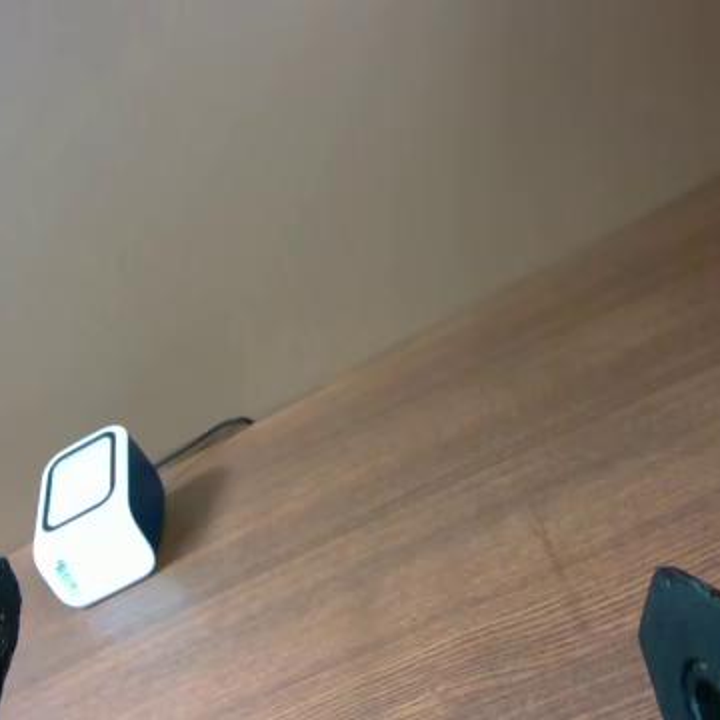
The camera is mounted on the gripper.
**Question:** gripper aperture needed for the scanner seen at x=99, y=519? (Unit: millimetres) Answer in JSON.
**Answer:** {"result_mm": 113}

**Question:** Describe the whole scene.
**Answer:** A tilted view shows a brown wood-grain surface meeting a plain grey-beige wall. A white device with dark sides and a square panel on its face stands at the left, with a black cable running from behind it toward the wall. Dark gripper tips poke in at the lower left and lower right edges, and the rest of the surface is empty.

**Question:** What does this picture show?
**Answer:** A small white and dark blue boxy device with a black cable sits on a brown wood-grain surface against a plain wall.

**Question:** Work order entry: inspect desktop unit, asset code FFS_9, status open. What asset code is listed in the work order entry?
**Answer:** The asset code listed is FFS_9.

